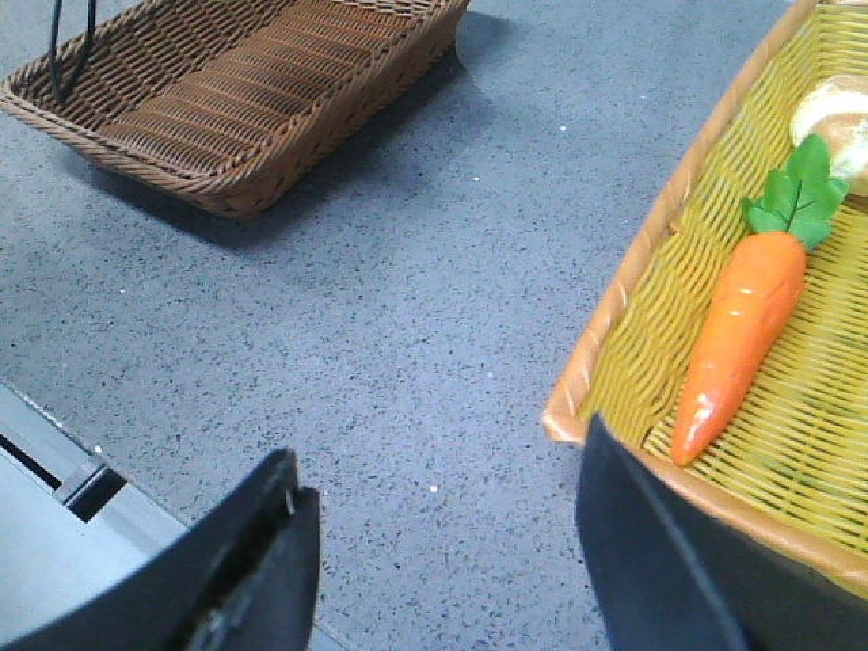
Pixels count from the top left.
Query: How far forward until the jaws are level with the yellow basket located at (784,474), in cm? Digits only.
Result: 16.3
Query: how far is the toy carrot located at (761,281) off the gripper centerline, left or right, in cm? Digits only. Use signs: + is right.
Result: +16.1
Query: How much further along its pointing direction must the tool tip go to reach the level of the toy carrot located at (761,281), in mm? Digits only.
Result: 222
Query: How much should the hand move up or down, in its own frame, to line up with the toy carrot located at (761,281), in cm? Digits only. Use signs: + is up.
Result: -3.3
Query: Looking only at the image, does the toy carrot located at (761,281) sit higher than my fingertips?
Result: yes
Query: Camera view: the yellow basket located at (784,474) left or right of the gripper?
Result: right
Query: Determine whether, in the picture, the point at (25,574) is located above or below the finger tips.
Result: below
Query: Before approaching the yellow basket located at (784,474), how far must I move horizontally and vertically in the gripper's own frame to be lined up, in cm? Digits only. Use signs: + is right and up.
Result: +15.6, -10.6
